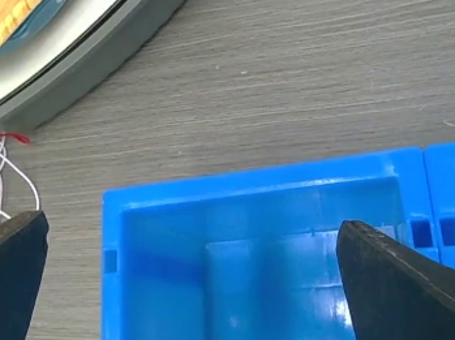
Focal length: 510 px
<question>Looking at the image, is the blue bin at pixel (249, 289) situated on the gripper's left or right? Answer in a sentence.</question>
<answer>The answer is right.</answer>
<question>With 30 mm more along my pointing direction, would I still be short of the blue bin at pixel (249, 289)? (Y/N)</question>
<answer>Y</answer>
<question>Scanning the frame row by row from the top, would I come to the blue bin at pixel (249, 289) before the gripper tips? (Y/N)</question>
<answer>N.</answer>
